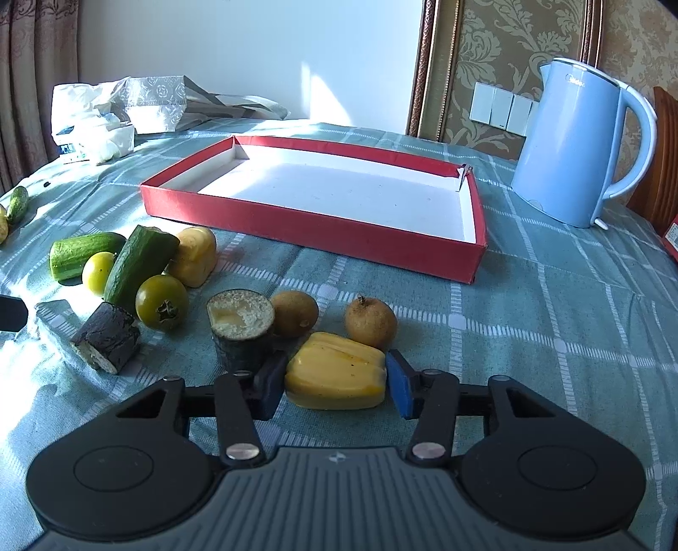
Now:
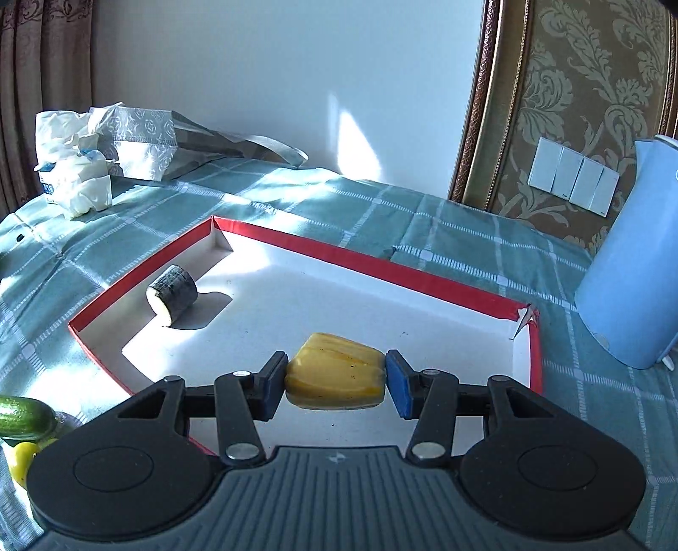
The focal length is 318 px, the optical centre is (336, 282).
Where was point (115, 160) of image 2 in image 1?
[128, 122]
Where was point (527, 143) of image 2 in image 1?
[465, 87]
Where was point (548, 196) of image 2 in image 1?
[487, 127]
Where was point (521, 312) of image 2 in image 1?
[460, 170]
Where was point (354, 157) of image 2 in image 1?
[325, 113]
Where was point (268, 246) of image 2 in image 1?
[278, 149]
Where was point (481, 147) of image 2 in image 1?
[428, 93]
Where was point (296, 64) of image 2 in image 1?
[274, 42]
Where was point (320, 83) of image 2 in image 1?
[295, 56]
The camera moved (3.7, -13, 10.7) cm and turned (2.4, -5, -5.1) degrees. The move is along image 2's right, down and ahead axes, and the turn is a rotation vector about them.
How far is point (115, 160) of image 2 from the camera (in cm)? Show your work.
In image 1: (128, 122)
Lens distortion: too large to triangulate
Depth ≈ 44.2 cm
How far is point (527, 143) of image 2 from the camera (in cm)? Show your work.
In image 1: (465, 87)
Lens distortion: too large to triangulate
Depth ≈ 42.1 cm
